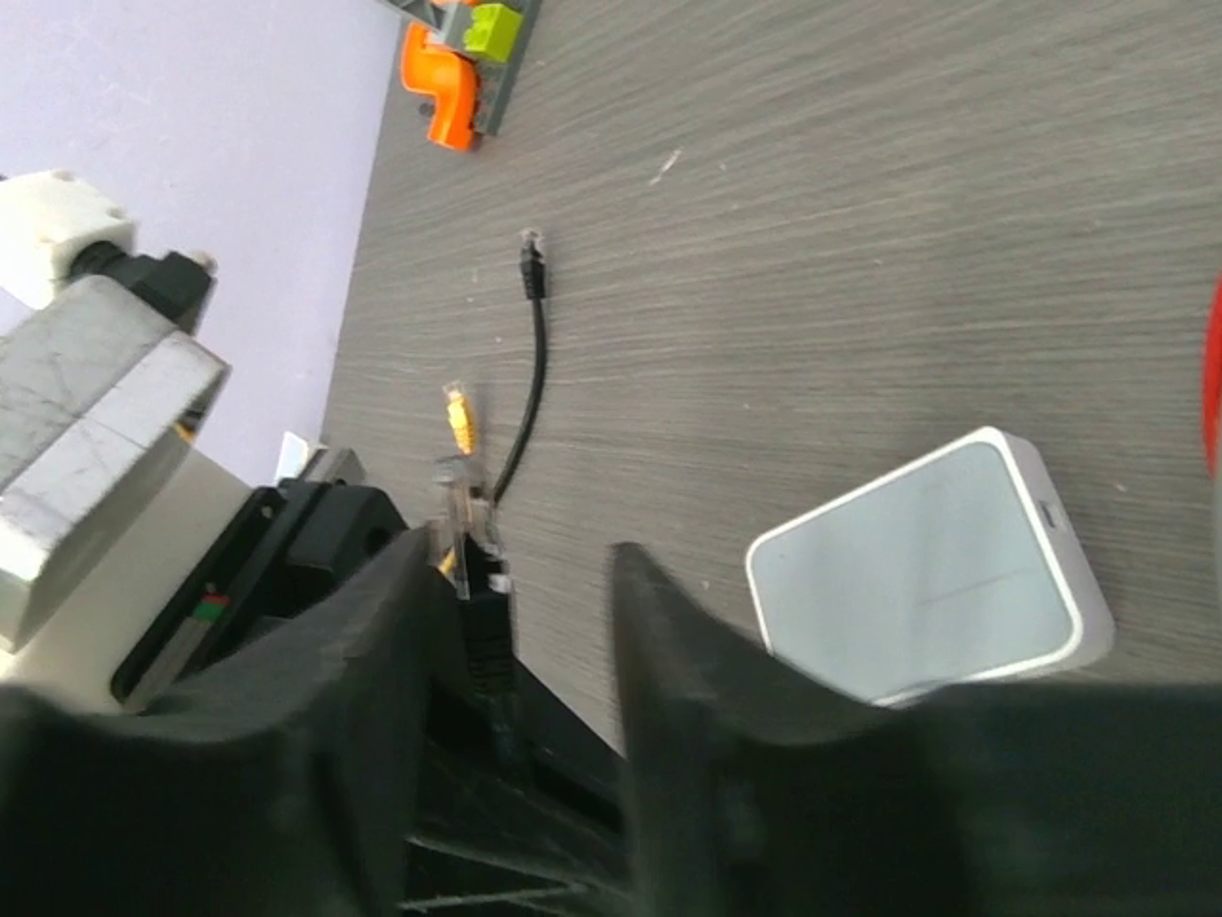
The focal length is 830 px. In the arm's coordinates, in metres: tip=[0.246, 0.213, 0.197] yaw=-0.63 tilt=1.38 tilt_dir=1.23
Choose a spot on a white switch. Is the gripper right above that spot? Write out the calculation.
White switch: at (927, 564)
Spot straight below the gripper: (518, 554)
Offset right in the image ~ -0.012 m (measured parallel to the ground, though from here the point appears right of the landing spot)
Offset up in the image ~ 0.022 m
Image right, in the arm's axes = (cos(yaw), sin(yaw)) = (cos(-0.63), sin(-0.63)) = (0.808, -0.589)
Image up, in the arm's axes = (-sin(yaw), cos(yaw)) = (0.589, 0.808)
Move = offset right * image right + offset up * image up = -0.012 * (0.808, -0.589) + 0.022 * (0.589, 0.808) = (0.003, 0.025) m
Target = tip + move = (0.246, 0.213) + (0.003, 0.025) = (0.249, 0.238) m
Length of the move = sqrt(0.003**2 + 0.025**2) = 0.025 m
Lined up (within 0.02 m)? 0.025 >= 0.02, so no
